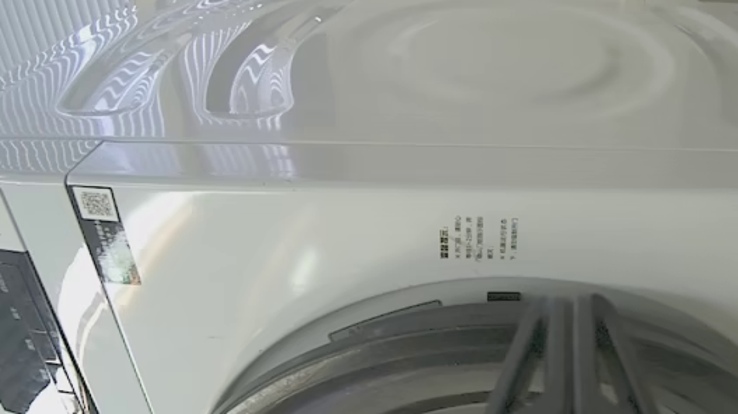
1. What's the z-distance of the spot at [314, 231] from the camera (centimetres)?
roughly 41.1 cm
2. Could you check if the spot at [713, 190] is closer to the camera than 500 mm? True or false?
true
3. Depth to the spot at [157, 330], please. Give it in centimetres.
roughly 45.8 cm
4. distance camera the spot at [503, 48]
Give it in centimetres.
roughly 51.7 cm
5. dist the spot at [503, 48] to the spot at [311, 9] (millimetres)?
roughly 187 mm
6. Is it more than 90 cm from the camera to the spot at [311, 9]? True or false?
false
